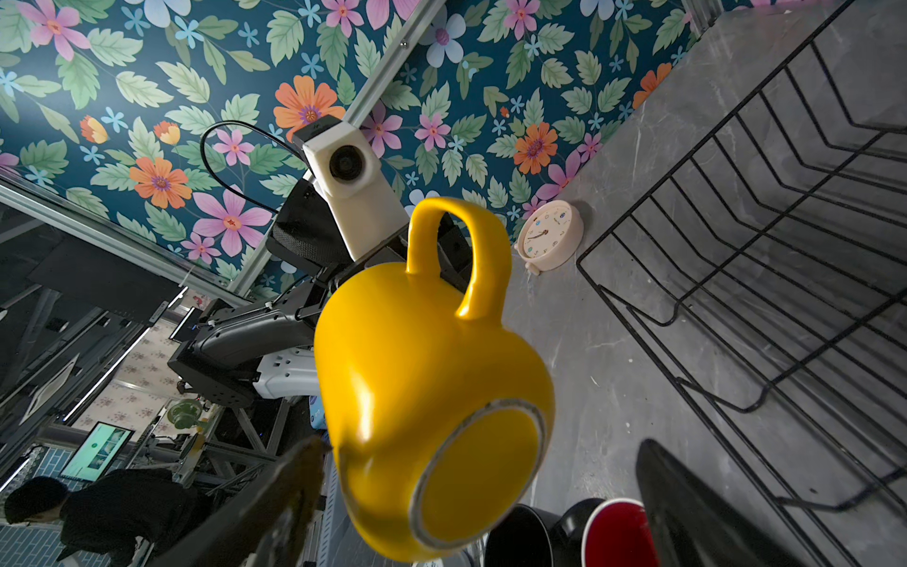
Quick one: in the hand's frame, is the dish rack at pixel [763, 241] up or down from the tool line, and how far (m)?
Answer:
0.039 m down
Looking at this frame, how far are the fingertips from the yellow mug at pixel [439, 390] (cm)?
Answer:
approx. 2.0 cm
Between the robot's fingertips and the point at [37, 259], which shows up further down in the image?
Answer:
the robot's fingertips
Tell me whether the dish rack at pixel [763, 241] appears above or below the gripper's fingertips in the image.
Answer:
above
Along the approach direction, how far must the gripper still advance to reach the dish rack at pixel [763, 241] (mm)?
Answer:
approx. 259 mm
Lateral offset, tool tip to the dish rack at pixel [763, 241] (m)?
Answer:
0.317 m to the right
